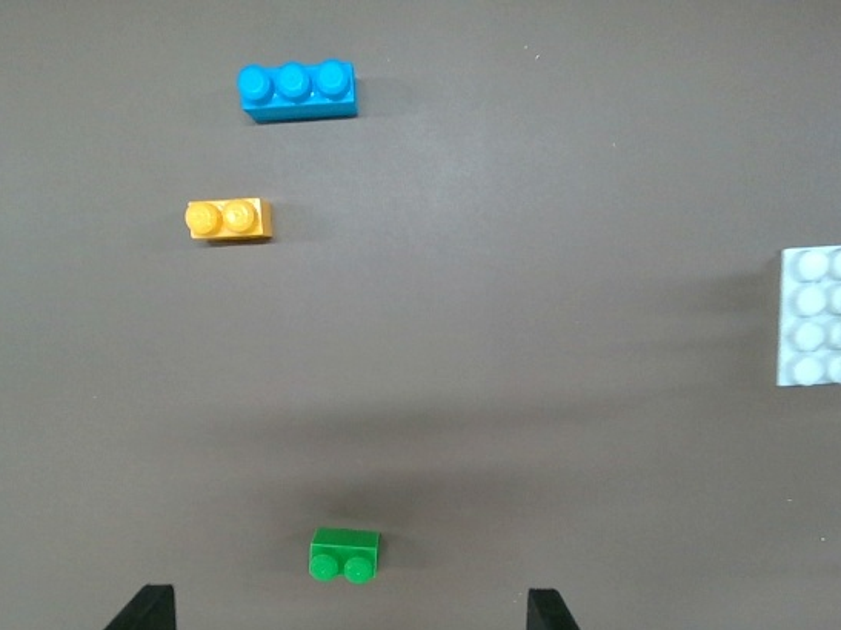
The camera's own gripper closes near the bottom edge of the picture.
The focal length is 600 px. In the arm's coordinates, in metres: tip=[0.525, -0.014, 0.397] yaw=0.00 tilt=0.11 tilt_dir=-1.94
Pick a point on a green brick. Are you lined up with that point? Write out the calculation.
Green brick: pixel (342, 552)
Spot straight below the gripper: (398, 360)
Error right in the image ≈ -0.055 m
Error up in the image ≈ -0.173 m
Image right, in the arm's axes = (cos(yaw), sin(yaw)) = (cos(0.00), sin(0.00)) = (1.000, 0.000)
Image up, in the arm's axes = (-sin(yaw), cos(yaw)) = (0.000, 1.000)
Move = error right × image right + error up × image up = -0.055 × (1.000, 0.000) + (-0.173) × (0.000, 1.000) = (-0.055, -0.173) m
Goal = tip + move = (0.525, -0.014) + (-0.055, -0.173) = (0.470, -0.187) m
Distance to move = √((-0.055)² + (-0.173)²) = 0.182 m
Lined up (within 0.02 m)? 0.182 ≥ 0.02, so no
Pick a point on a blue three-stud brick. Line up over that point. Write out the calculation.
Blue three-stud brick: pixel (292, 91)
Spot straight below the gripper: (398, 360)
Error right in the image ≈ -0.079 m
Error up in the image ≈ 0.229 m
Image right, in the arm's axes = (cos(yaw), sin(yaw)) = (cos(0.00), sin(0.00)) = (1.000, 0.000)
Image up, in the arm's axes = (-sin(yaw), cos(yaw)) = (0.000, 1.000)
Move = error right × image right + error up × image up = -0.079 × (1.000, 0.000) + 0.229 × (0.000, 1.000) = (-0.079, 0.229) m
Goal = tip + move = (0.525, -0.014) + (-0.079, 0.229) = (0.446, 0.215) m
Distance to move = √((-0.079)² + 0.229²) = 0.242 m
Lined up already (within 0.02 m)? 0.242 ≥ 0.02, so no
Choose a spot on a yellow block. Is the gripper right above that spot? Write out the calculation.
Yellow block: pixel (211, 218)
Spot straight below the gripper: (398, 360)
Error right in the image ≈ -0.152 m
Error up in the image ≈ 0.131 m
Image right, in the arm's axes = (cos(yaw), sin(yaw)) = (cos(0.00), sin(0.00)) = (1.000, 0.000)
Image up, in the arm's axes = (-sin(yaw), cos(yaw)) = (0.000, 1.000)
Move = error right × image right + error up × image up = -0.152 × (1.000, 0.000) + 0.131 × (0.000, 1.000) = (-0.152, 0.131) m
Goal = tip + move = (0.525, -0.014) + (-0.152, 0.131) = (0.373, 0.117) m
Distance to move = √((-0.152)² + 0.131²) = 0.201 m
Lined up (within 0.02 m)? 0.201 ≥ 0.02, so no
